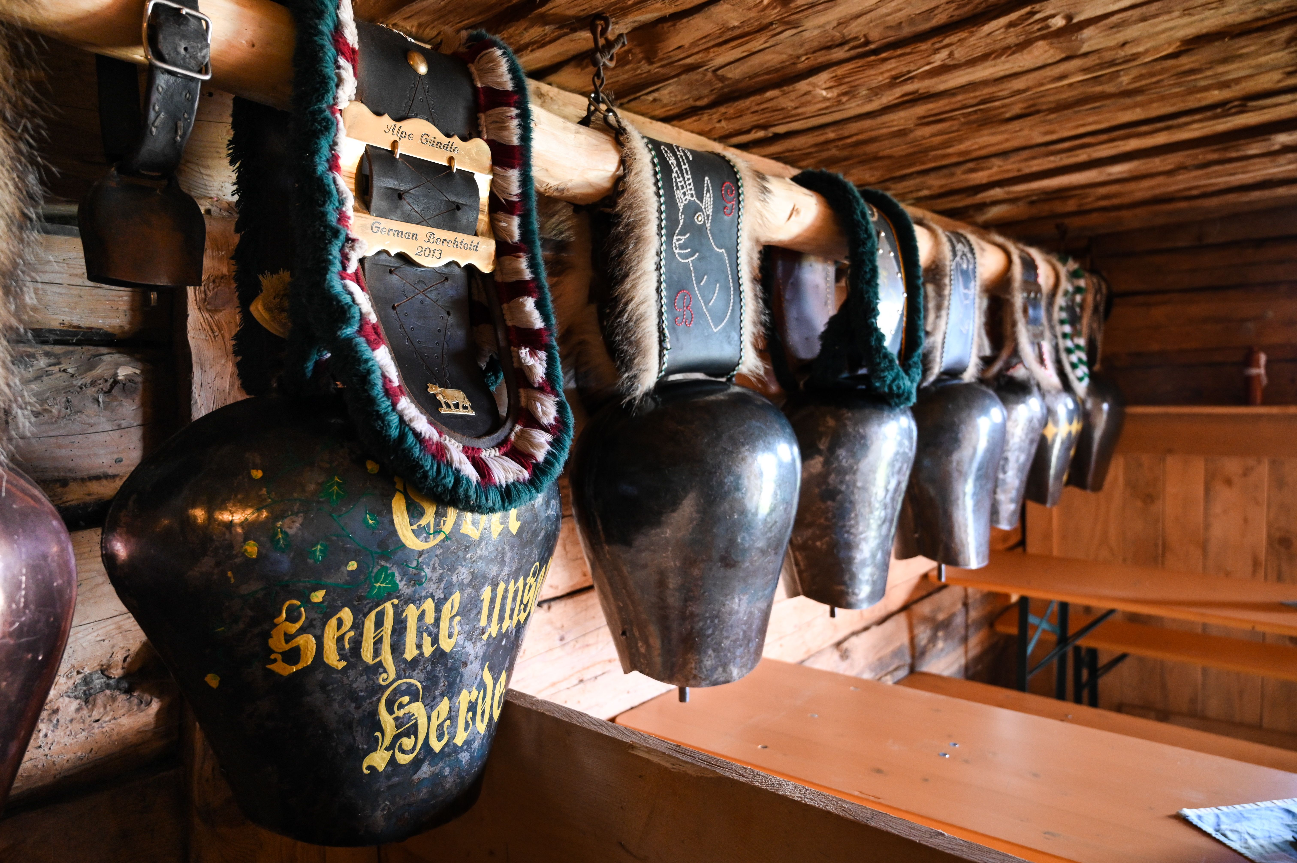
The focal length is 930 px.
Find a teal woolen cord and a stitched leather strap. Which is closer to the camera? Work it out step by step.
Teal woolen cord: at (863, 302), depth: about 102.0 cm
Stitched leather strap: at (423, 203), depth: about 65.3 cm
Comparison: 65.3 < 102.0
Closer to the camera: stitched leather strap
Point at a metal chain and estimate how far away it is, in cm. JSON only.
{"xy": [599, 79], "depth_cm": 84.6}
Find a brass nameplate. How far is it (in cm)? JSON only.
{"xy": [415, 139], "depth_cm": 65.4}
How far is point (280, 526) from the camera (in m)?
0.544
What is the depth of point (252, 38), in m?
0.593
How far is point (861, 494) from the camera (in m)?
1.010
